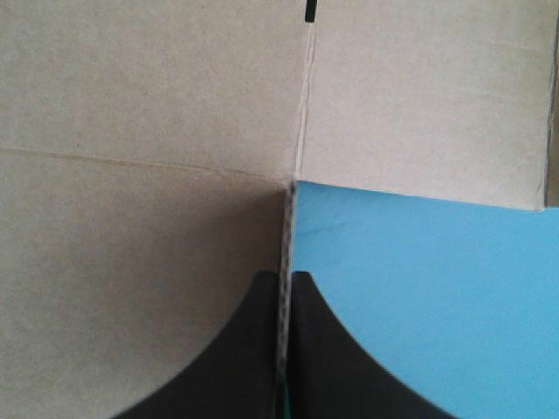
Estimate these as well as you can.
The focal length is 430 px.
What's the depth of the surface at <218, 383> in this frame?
0.068 metres
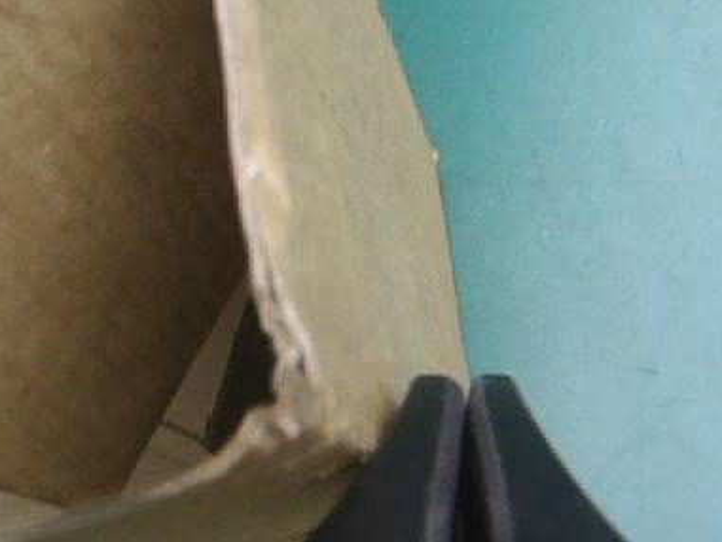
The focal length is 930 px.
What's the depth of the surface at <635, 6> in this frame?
0.292 metres
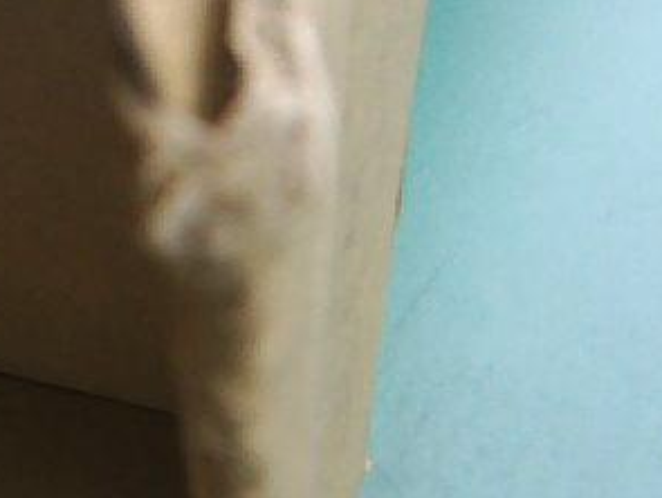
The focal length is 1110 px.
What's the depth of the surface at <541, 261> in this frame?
0.315 metres
